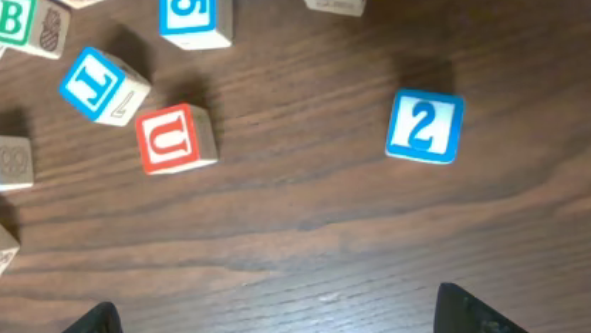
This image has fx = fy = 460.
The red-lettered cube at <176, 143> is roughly 3.8 centimetres across.
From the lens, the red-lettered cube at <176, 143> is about 23.2 centimetres away.
